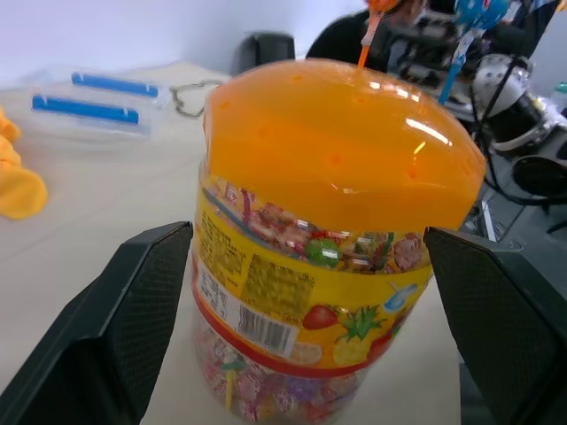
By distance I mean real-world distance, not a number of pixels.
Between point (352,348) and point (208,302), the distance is 3 in.
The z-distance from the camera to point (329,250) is 5 in.
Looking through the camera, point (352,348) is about 6 in away.
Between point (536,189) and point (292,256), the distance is 15 in.
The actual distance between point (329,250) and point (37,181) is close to 14 in.
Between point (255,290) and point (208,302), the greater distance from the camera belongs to point (208,302).
